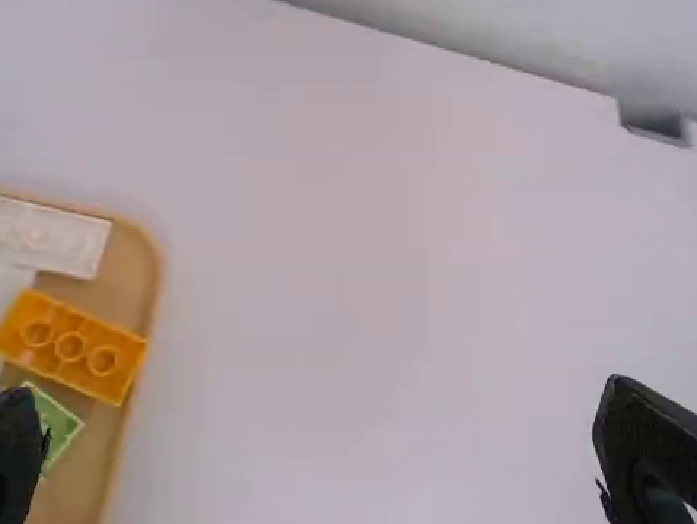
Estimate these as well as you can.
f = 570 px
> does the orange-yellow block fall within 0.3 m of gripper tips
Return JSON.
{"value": true}
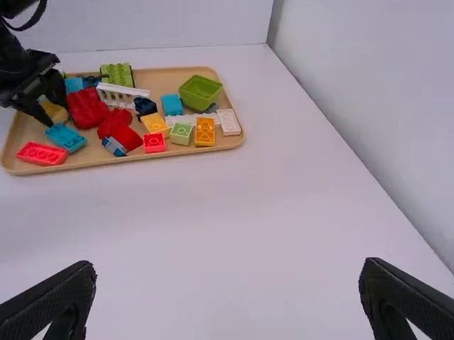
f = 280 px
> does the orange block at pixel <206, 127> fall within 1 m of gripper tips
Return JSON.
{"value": true}
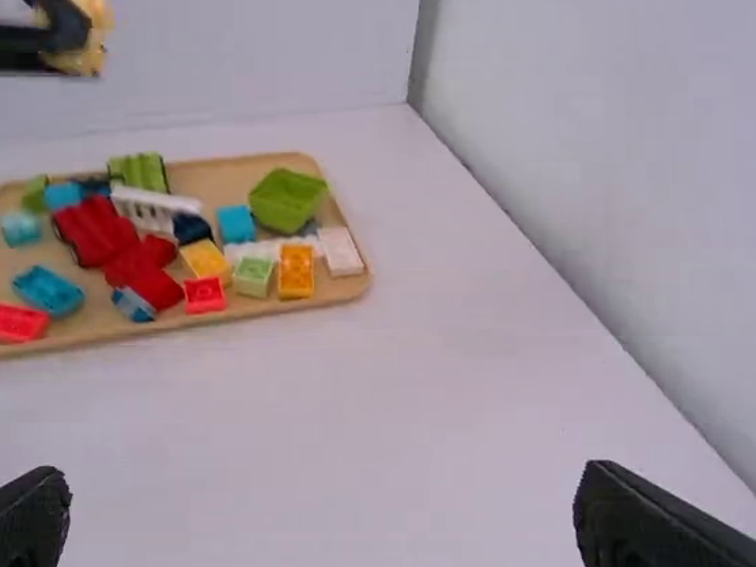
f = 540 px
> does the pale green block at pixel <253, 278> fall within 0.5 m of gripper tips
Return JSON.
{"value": true}
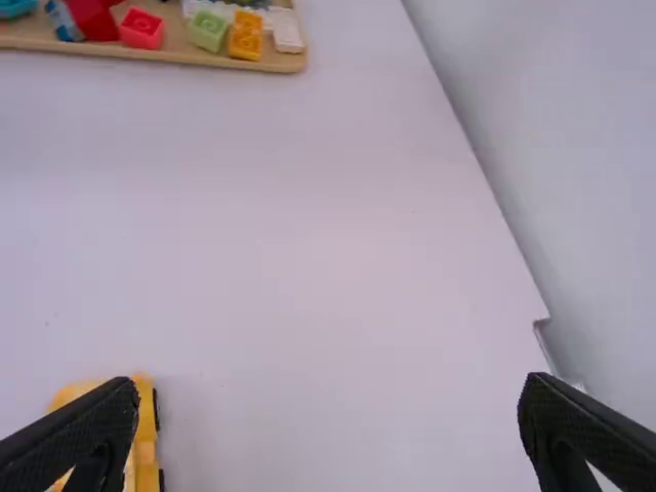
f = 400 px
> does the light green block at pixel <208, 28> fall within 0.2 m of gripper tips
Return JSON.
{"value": false}
